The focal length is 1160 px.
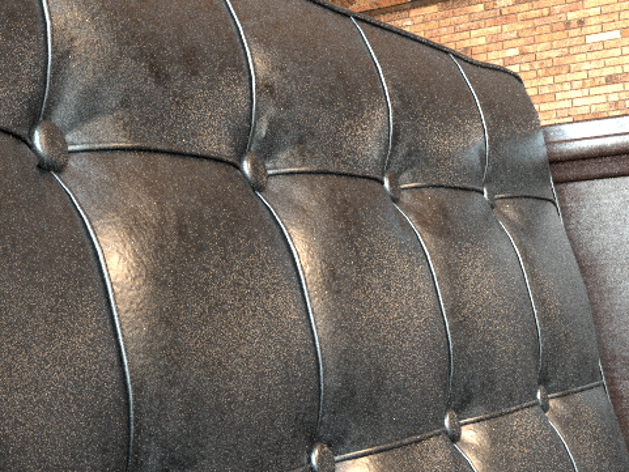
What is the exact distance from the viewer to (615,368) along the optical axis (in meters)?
1.12

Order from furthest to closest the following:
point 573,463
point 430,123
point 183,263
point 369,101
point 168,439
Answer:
1. point 573,463
2. point 430,123
3. point 369,101
4. point 183,263
5. point 168,439

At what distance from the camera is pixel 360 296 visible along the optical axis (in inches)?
27.7

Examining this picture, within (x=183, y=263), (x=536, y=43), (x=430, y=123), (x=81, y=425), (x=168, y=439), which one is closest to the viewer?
(x=81, y=425)

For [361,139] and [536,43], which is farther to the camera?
[536,43]

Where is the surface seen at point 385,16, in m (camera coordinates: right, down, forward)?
(0.64, -2.00, 10.65)

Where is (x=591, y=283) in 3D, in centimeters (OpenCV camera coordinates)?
(27, 5, 114)

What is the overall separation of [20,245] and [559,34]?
384 inches

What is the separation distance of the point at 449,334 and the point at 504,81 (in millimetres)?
355

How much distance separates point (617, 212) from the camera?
44.3 inches

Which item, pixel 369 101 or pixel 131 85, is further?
pixel 369 101

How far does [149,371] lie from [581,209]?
71cm

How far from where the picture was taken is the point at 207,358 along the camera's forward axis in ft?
1.82

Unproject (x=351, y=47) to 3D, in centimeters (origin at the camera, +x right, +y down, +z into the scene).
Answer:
(2, -13, 80)

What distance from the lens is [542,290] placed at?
982 mm

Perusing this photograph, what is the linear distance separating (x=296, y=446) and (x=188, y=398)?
0.34ft

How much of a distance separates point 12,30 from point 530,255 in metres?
0.59

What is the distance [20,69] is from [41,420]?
162 mm

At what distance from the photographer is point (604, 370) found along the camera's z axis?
1128mm

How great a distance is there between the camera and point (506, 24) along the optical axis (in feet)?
33.1

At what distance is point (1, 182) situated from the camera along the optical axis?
0.46 m

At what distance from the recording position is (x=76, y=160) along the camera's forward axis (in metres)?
0.54

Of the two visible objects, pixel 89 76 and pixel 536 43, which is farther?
pixel 536 43
